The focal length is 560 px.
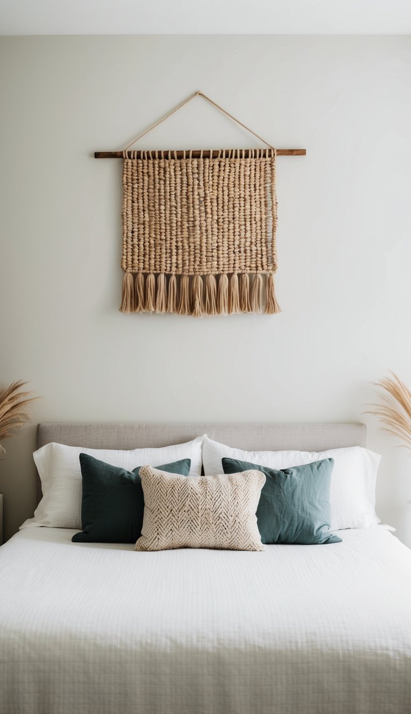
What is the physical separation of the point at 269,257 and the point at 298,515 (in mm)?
1245

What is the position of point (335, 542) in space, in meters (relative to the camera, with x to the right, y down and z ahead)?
(0.53, 0.76, 2.29)

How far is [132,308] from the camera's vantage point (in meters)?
2.78

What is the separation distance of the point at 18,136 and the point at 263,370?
170cm

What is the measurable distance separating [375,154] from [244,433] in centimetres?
153

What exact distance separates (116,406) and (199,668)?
1.47 m

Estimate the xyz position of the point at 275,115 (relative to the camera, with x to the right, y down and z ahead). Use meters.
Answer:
(0.35, -1.20, 2.78)

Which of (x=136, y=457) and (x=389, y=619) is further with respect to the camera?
(x=136, y=457)

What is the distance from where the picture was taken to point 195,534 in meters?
2.17

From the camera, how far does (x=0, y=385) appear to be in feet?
9.36

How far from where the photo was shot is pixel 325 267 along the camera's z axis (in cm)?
281

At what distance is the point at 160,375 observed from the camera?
2.82 m

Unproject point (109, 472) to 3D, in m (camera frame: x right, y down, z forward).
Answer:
(-0.41, 0.49, 2.38)

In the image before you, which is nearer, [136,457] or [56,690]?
[56,690]

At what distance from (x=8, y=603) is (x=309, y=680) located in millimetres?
921

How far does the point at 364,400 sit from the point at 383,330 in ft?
1.20

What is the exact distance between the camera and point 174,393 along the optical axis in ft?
9.26

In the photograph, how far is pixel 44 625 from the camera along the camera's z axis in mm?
1629

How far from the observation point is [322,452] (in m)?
2.63

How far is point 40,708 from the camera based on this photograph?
1568 millimetres

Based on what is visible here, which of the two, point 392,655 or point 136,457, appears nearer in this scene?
point 392,655
